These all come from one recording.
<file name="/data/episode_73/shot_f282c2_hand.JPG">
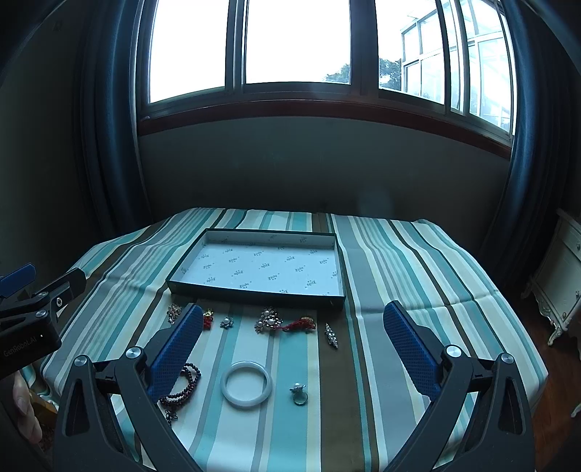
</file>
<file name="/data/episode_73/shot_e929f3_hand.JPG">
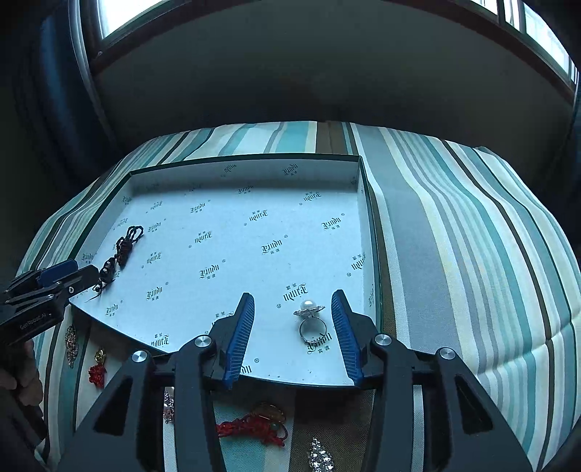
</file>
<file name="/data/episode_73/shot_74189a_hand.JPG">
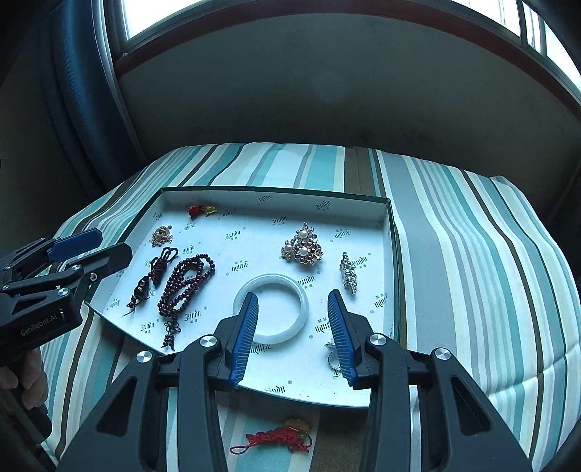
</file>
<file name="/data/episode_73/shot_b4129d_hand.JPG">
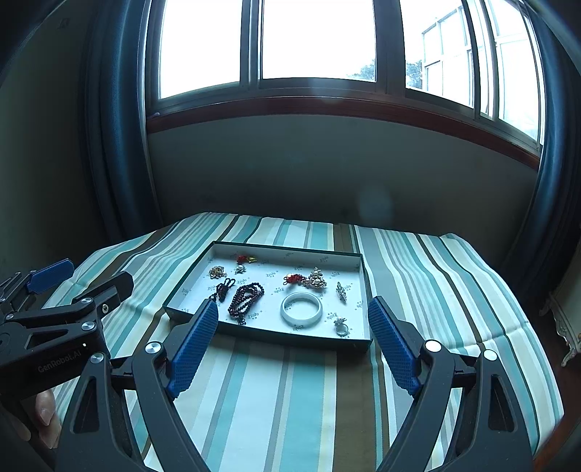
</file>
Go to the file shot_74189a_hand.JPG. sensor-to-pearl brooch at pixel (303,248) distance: 9 inches.
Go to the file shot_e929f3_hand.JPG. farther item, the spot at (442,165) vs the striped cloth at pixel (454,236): The spot at (442,165).
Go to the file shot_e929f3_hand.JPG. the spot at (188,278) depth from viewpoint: 7 inches.
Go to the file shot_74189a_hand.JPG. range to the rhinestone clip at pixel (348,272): 8 inches.
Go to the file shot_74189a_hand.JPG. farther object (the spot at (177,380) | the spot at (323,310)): The spot at (323,310).
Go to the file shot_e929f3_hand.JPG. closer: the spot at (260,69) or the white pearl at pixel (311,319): The white pearl at pixel (311,319).
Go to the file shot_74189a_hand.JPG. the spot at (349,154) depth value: 16 inches.
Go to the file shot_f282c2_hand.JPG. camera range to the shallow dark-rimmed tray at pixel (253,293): 14 inches.
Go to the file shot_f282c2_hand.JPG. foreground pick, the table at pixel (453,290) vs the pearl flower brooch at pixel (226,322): The pearl flower brooch.
